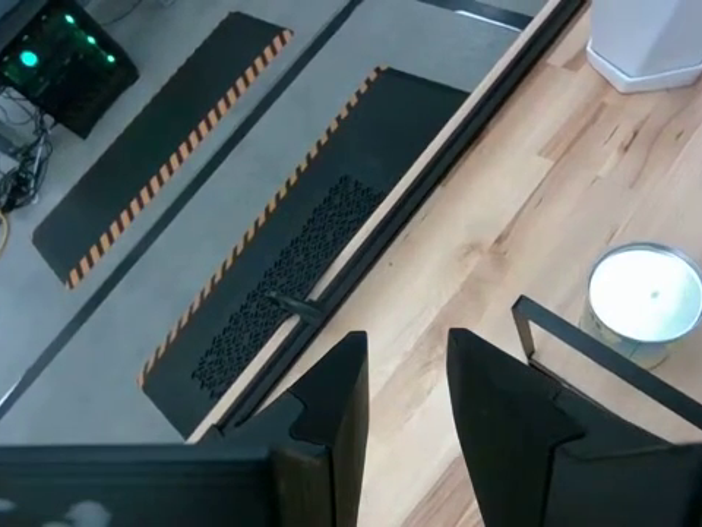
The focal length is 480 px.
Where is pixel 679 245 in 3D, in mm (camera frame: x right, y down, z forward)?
(277, -15, 389)

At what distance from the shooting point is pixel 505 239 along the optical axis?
1.628 feet

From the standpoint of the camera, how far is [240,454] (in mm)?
36

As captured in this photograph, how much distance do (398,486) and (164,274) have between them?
1675 millimetres

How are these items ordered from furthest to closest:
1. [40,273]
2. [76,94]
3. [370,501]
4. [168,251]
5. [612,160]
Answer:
[76,94], [40,273], [168,251], [612,160], [370,501]

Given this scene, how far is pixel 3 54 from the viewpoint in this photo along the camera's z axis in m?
2.18

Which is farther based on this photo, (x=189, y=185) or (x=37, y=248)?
(x=37, y=248)

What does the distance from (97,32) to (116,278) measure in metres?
1.28

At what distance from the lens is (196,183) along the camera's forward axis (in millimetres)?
2044

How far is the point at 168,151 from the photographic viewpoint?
2.20 m

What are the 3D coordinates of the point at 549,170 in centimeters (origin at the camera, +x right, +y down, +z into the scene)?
(21.6, -10.1, 51.0)

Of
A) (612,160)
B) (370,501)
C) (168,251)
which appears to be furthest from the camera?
(168,251)

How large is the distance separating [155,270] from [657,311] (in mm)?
1915

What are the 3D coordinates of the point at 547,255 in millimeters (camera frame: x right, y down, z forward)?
(199, -8, 472)

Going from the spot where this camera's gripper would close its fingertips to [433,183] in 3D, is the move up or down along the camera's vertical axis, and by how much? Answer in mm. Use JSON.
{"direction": "up", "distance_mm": 112}

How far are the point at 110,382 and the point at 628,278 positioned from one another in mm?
1891

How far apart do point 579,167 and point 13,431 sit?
221.9cm

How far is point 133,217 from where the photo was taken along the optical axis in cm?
211.6

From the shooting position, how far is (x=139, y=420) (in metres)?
1.67

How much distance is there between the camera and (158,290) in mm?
1882

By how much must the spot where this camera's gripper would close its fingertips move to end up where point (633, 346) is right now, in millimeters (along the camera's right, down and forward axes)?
(167, 32, 185)

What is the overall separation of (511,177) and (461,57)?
1.46m

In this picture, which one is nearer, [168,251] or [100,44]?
[168,251]

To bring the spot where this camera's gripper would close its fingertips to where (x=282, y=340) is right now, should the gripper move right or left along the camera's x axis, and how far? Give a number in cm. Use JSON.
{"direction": "left", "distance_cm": 8.8}

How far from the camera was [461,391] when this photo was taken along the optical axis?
0.09 meters

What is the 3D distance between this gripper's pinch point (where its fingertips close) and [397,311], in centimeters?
40.1

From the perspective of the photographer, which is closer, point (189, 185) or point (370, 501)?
point (370, 501)
